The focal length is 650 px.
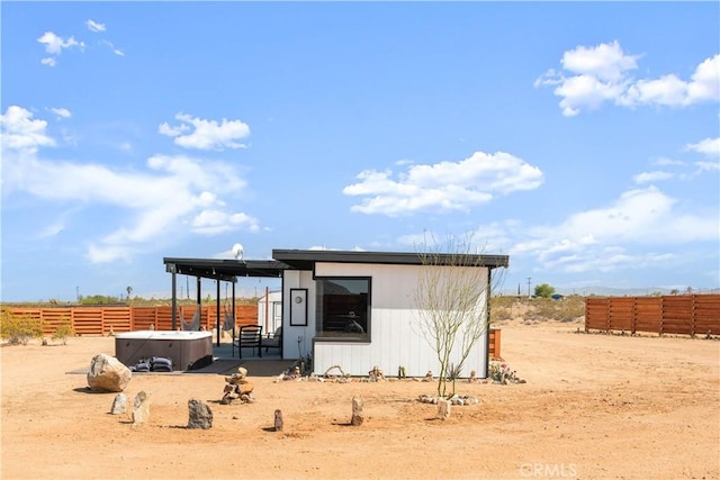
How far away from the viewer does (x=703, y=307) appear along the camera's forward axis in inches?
1059

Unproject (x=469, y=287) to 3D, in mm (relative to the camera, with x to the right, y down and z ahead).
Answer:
(1985, 855, 11805)

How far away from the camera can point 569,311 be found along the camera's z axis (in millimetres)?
44594

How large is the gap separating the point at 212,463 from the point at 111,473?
952mm

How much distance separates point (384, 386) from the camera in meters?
12.4

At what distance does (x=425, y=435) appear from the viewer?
8039mm

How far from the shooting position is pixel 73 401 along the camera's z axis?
10.7m

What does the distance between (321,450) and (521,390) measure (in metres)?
5.93

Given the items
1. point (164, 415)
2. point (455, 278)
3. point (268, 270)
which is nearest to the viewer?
point (164, 415)

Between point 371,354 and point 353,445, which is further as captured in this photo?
point 371,354

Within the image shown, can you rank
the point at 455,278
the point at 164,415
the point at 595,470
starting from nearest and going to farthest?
the point at 595,470, the point at 164,415, the point at 455,278

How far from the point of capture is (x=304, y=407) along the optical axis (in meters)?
10.1

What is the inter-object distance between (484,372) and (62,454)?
8.72 metres

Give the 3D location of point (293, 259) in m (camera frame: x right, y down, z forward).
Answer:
(-1.38, 0.39, 13.43)

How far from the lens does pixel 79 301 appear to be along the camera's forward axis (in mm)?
65000

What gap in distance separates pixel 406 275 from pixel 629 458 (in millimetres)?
7152

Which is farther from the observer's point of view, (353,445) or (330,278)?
(330,278)

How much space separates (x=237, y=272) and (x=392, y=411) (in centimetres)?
1075

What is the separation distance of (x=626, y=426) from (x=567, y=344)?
15763 millimetres

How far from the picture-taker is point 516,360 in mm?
17719

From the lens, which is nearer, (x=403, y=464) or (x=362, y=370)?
(x=403, y=464)

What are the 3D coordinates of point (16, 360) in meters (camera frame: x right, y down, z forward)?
(-9.46, 3.31, 17.95)

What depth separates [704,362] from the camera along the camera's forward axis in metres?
17.3
